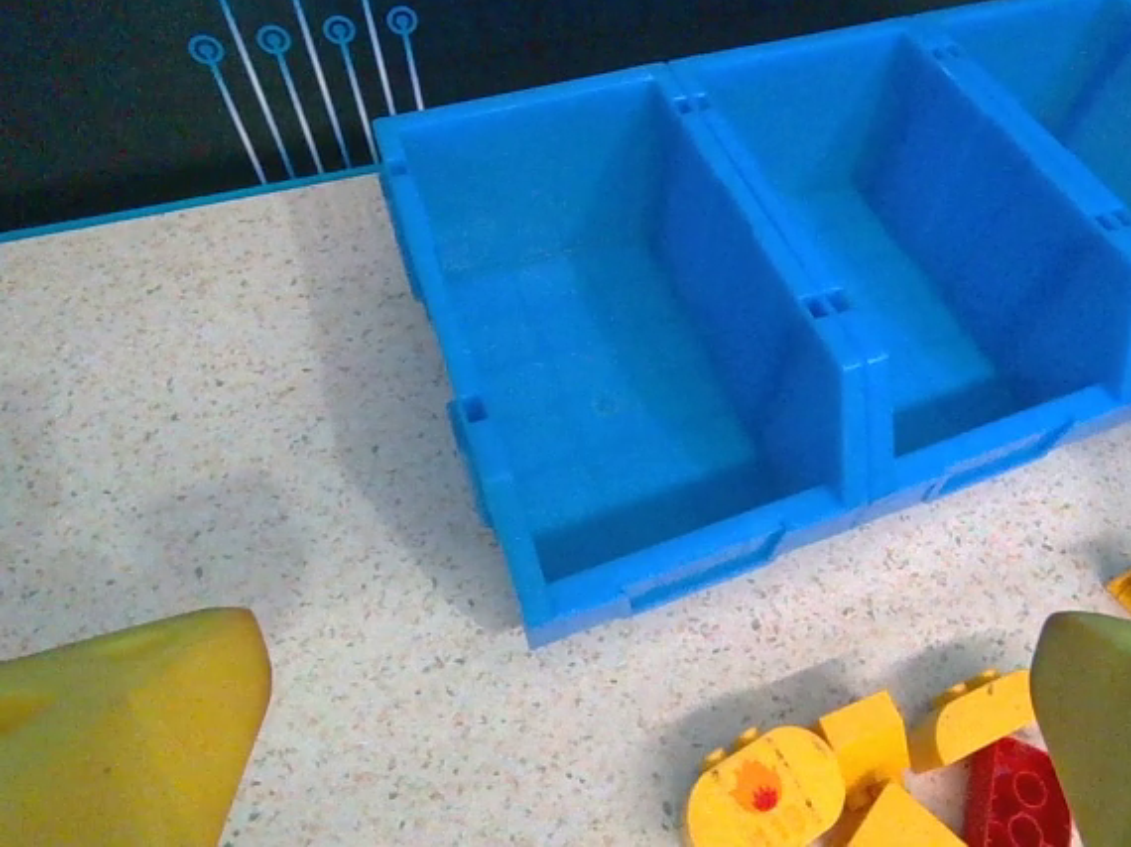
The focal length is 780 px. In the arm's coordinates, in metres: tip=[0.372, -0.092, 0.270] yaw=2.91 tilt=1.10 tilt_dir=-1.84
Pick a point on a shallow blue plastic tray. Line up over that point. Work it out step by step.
Shallow blue plastic tray: at (764, 296)
Spot straight below the gripper: (599, 842)
Offset right in the picture ≈ 0.062 m
Offset up in the picture ≈ 0.202 m
Picture right, in the arm's axes = (cos(yaw), sin(yaw)) = (cos(2.91), sin(2.91)) = (-0.973, 0.230)
Picture up, in the arm's axes = (-sin(yaw), cos(yaw)) = (-0.230, -0.973)
Move = offset right × picture right + offset up × picture up = 0.062 × (-0.973, 0.230) + 0.202 × (-0.230, -0.973) = (-0.107, -0.182) m
New position = tip + move = (0.372, -0.092) + (-0.107, -0.182) = (0.265, -0.274) m
Distance to move = √((-0.107)² + (-0.182)²) = 0.211 m
Lined up before moving (within 0.02 m)? 0.211 ≥ 0.02, so no
